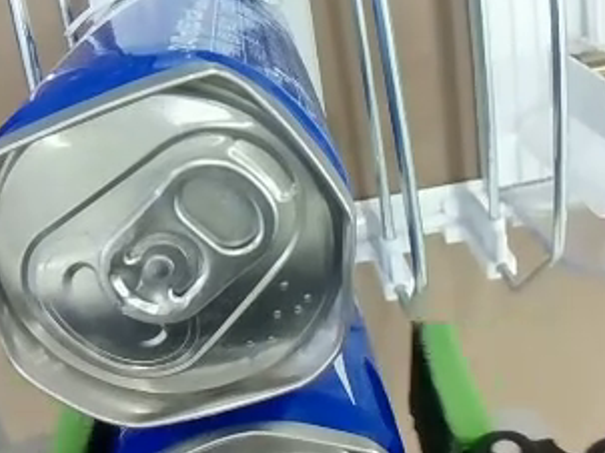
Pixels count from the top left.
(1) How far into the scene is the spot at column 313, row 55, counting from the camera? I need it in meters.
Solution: Approx. 0.215 m.
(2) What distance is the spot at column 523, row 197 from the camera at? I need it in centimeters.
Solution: Approx. 23.3 cm.
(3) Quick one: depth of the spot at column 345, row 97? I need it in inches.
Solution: Approx. 8.9 in.
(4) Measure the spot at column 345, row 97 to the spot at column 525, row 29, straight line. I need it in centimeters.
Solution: Approx. 6.2 cm.
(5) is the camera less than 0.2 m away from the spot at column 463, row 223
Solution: No.
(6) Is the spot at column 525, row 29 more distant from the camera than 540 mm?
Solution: No.
